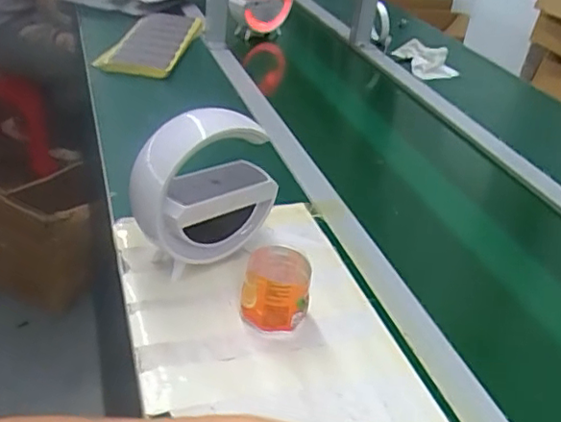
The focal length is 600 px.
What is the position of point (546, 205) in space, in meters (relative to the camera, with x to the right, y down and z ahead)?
(0.394, -0.009, 0.900)

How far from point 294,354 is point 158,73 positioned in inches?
26.28

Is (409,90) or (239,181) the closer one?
(239,181)

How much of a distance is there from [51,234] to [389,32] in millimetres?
978

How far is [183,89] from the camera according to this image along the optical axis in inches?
40.51

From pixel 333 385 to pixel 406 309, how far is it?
0.143 meters

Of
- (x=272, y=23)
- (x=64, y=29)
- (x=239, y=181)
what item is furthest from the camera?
(x=64, y=29)

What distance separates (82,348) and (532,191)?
1259 millimetres

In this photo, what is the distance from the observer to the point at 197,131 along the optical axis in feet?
1.883

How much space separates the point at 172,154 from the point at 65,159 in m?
1.519

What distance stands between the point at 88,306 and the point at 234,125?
1164mm

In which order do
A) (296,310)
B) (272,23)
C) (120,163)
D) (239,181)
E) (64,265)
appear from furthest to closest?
(64,265) > (272,23) > (120,163) > (239,181) > (296,310)

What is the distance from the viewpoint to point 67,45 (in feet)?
5.536

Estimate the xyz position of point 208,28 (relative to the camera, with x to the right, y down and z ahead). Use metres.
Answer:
(-0.162, -0.414, 1.360)

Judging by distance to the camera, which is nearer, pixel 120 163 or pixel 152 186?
pixel 152 186

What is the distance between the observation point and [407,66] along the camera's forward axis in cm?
129.3

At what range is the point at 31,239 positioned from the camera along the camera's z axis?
1590 mm

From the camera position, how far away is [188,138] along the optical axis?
1.908 ft

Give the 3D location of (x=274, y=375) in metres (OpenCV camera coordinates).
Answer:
(-0.005, 0.143, 0.525)

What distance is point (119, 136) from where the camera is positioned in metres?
1.073

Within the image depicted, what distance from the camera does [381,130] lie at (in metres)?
1.110

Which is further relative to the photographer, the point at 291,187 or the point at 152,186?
the point at 291,187

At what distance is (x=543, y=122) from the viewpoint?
120.5cm
